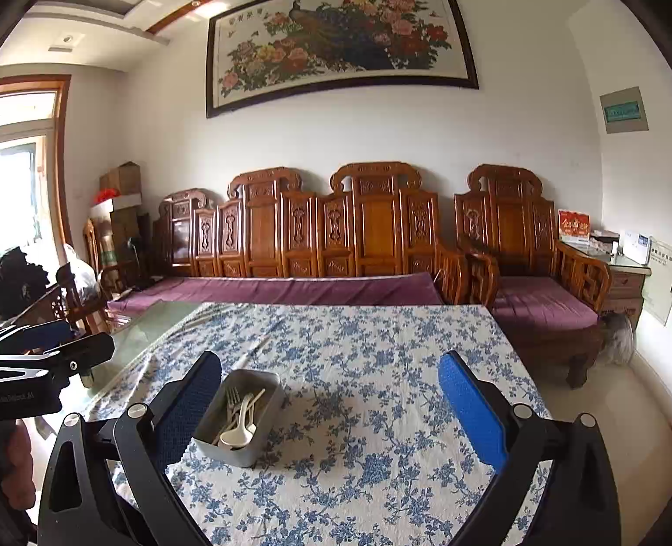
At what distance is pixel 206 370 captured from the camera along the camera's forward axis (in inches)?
3.75

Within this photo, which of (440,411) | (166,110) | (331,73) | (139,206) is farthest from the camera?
(139,206)

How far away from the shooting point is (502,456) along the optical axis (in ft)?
0.179

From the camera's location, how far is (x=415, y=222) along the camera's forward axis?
1.448m

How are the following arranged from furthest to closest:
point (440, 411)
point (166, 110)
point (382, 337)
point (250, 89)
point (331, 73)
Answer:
point (166, 110)
point (250, 89)
point (331, 73)
point (382, 337)
point (440, 411)

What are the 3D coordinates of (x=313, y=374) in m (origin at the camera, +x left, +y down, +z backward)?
(0.051, 0.234, -0.590)

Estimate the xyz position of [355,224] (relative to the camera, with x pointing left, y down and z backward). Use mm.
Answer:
(-111, -274, -1514)

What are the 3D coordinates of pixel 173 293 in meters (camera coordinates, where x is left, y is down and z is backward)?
(1.008, 0.123, -1.449)

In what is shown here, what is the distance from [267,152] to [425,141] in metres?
0.980

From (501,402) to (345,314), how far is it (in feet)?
2.611

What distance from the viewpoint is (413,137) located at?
1385 millimetres

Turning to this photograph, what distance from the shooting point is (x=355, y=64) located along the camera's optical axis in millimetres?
1277

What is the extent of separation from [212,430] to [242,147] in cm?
168.3

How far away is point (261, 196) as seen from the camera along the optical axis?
1608 millimetres

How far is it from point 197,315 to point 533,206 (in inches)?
72.16

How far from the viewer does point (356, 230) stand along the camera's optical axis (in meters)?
1.516

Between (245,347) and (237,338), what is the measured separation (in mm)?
64

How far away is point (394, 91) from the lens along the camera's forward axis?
131.5 centimetres

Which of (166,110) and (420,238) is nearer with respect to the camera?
(420,238)

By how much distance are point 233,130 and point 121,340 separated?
147.9cm

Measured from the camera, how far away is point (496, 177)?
130.4 cm

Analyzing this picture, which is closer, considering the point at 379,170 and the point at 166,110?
the point at 379,170

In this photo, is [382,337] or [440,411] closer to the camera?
[440,411]
